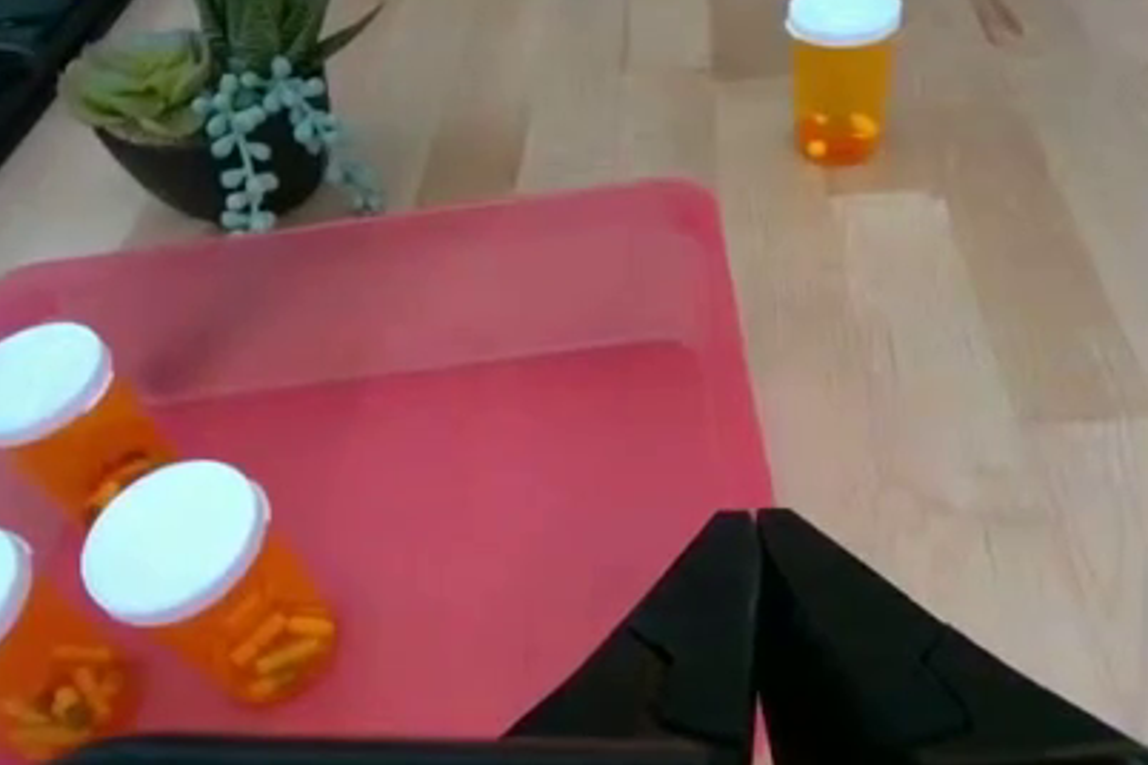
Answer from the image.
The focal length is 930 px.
From one end to the other, the toppled orange translucent pill bottle at (192, 572) is roughly 7 centimeters.
The image puts the toppled orange translucent pill bottle at (192, 572) at a depth of 23 centimeters.
The breadth of the toppled orange translucent pill bottle at (192, 572) is about 4 centimeters.
The red-pink tray at (458, 369) appears at a camera distance of 35 centimeters.
